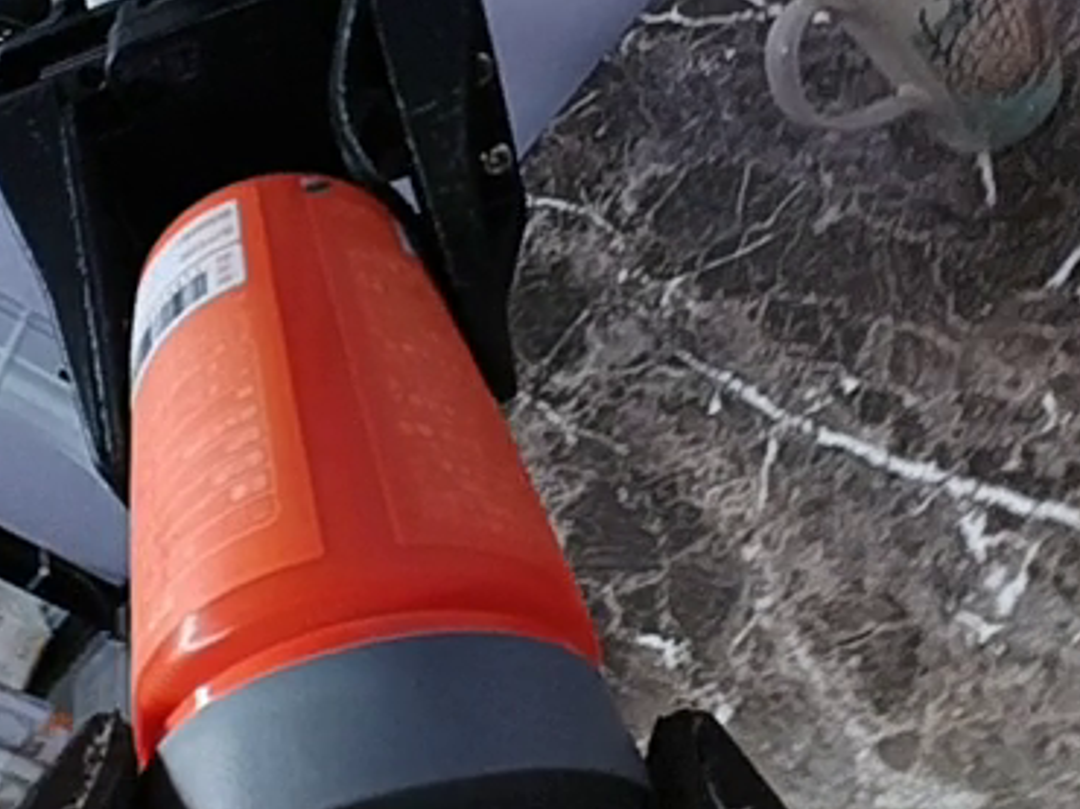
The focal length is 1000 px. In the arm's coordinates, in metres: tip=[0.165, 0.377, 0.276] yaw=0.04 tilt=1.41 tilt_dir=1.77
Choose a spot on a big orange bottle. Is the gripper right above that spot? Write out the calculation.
Big orange bottle: pixel (395, 766)
Spot straight below the gripper: (399, 767)
Offset right in the picture ≈ 0.018 m
Offset up in the picture ≈ -0.011 m
Picture right, in the arm's axes = (cos(yaw), sin(yaw)) = (cos(0.04), sin(0.04)) = (0.999, 0.040)
Picture up, in the arm's axes = (-sin(yaw), cos(yaw)) = (-0.040, 0.999)
Move = offset right * picture right + offset up * picture up = 0.018 * (0.999, 0.040) + (-0.011) * (-0.040, 0.999) = (0.018, -0.010) m
Target = tip + move = (0.165, 0.377) + (0.018, -0.010) = (0.183, 0.367) m
Length of the move = sqrt(0.018^2 + (-0.010)^2) = 0.021 m
Lined up (within 0.02 m)? 0.021 >= 0.02, so no
